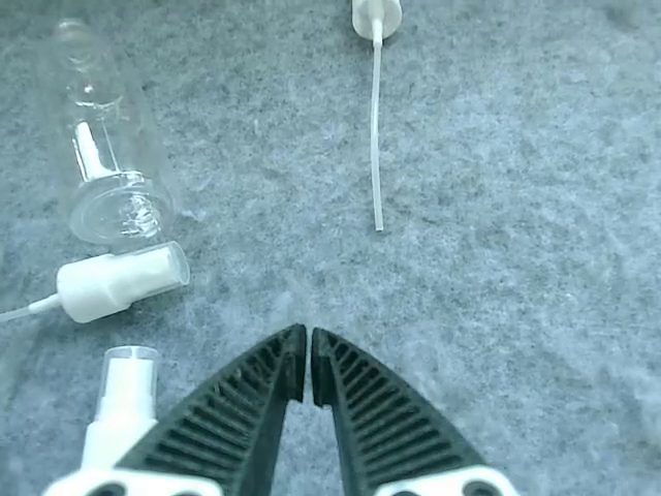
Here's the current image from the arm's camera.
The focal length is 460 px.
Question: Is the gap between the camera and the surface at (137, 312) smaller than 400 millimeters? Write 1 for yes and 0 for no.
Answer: 1

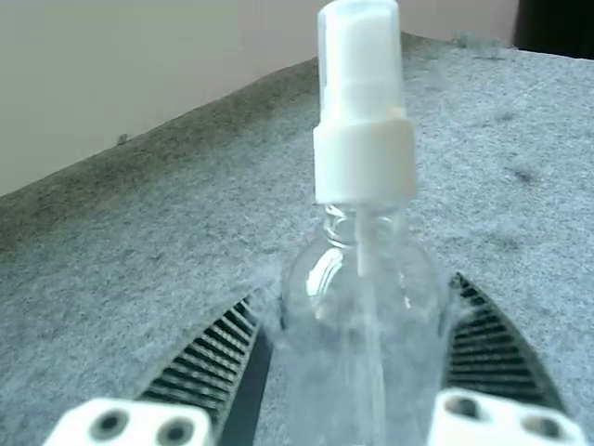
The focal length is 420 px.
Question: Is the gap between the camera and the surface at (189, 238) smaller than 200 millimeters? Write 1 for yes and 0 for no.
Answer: 0

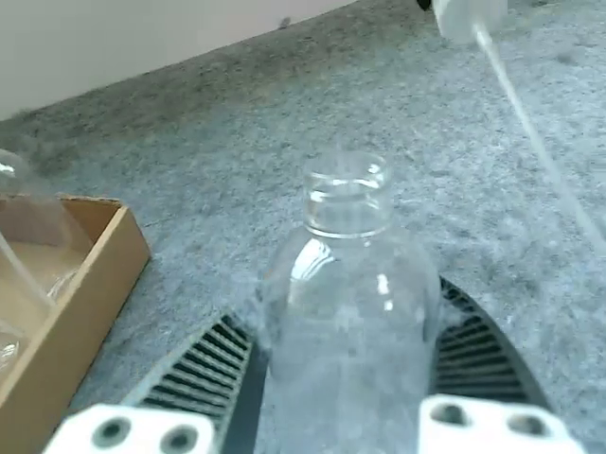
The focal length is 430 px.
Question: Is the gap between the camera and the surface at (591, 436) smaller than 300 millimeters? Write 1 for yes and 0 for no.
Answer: 1

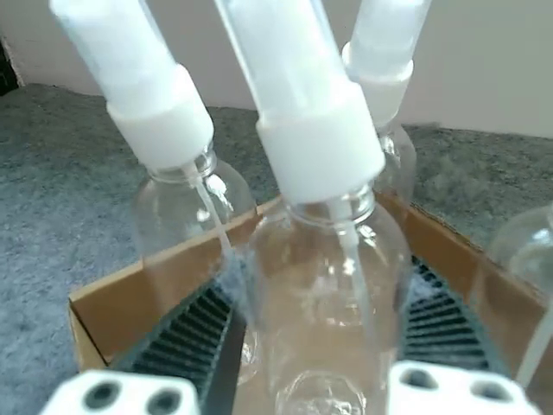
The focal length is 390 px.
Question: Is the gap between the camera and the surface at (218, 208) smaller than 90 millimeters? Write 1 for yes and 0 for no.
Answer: 0

